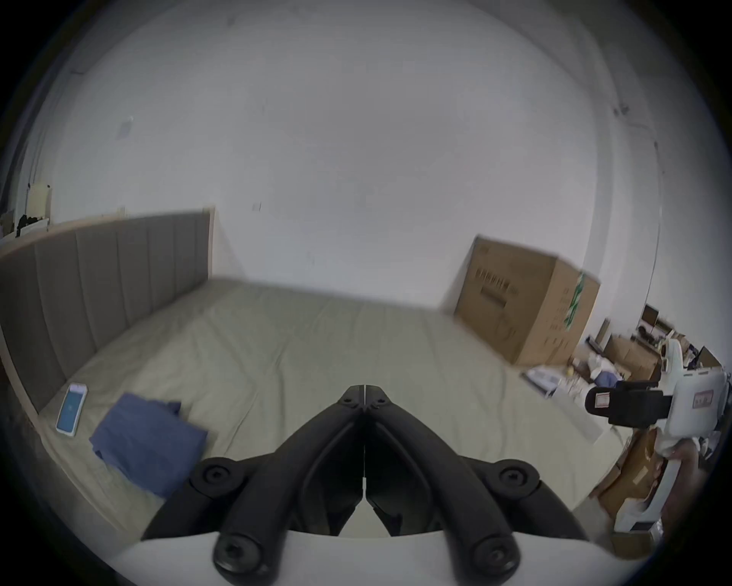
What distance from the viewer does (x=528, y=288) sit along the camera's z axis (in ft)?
2.482

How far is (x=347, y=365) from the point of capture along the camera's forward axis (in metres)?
0.604

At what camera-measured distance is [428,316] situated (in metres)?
1.119

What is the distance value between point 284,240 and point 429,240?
78.7 cm

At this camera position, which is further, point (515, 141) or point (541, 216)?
point (541, 216)

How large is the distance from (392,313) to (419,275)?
31.5 centimetres

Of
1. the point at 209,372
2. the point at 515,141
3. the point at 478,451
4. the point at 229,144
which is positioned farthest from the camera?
the point at 515,141

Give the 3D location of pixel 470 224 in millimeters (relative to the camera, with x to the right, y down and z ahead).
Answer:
(612, -410, 1143)

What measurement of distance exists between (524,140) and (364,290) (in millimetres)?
1521

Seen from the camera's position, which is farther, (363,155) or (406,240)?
(406,240)

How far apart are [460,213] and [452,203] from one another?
0.261ft

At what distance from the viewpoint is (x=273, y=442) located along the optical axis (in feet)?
1.047

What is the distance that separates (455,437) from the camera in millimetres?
404

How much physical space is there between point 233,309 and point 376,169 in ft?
3.068

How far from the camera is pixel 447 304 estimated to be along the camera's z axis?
1298 mm

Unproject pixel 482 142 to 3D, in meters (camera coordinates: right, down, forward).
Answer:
(0.697, -0.912, 0.972)

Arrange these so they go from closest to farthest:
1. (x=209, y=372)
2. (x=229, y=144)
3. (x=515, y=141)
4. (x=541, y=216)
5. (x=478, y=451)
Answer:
(x=478, y=451), (x=209, y=372), (x=229, y=144), (x=515, y=141), (x=541, y=216)

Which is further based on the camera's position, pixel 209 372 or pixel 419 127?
pixel 419 127

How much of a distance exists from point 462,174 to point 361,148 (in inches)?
22.90

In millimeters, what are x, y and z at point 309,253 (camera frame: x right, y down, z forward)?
(-303, -216, 1103)

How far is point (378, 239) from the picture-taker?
1.122 metres

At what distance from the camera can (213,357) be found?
47.6cm

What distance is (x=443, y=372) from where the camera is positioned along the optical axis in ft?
2.140
